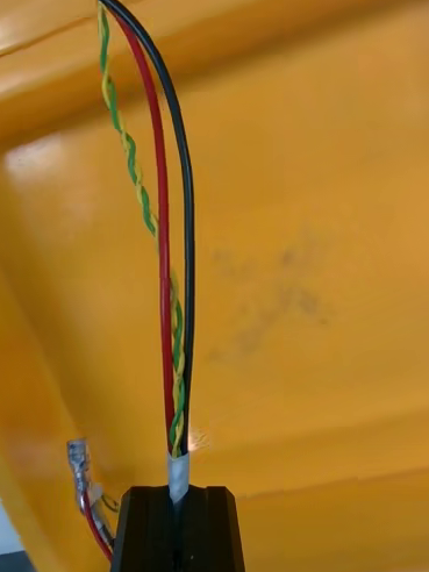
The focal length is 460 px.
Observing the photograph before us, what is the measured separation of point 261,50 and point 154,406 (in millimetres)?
212

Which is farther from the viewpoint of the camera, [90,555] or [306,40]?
[90,555]

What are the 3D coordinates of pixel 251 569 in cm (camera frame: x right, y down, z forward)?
(2.1, 16.3, 26.7)

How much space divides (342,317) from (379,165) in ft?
0.278

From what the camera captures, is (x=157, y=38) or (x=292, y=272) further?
(x=292, y=272)

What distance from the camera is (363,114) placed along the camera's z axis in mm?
229

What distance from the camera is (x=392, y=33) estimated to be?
0.710 ft

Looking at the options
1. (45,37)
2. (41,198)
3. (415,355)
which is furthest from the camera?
(415,355)

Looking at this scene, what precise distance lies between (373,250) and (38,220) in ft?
0.609

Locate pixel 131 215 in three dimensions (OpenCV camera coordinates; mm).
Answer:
(-46, -39, 251)

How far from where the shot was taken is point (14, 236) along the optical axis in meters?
0.258

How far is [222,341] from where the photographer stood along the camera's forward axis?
0.898 feet

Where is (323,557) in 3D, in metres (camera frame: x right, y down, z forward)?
(0.062, 0.154, 0.266)

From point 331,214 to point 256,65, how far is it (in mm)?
84

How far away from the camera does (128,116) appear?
0.233 m

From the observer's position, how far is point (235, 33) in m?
0.191

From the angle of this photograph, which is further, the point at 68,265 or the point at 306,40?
the point at 68,265

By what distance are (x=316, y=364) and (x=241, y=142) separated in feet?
0.442

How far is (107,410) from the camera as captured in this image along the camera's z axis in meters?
0.295

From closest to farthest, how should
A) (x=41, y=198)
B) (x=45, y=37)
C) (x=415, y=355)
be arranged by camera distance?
(x=45, y=37)
(x=41, y=198)
(x=415, y=355)

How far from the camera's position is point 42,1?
161 mm

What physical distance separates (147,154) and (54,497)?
0.662 feet

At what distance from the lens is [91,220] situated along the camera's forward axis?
9.95 inches
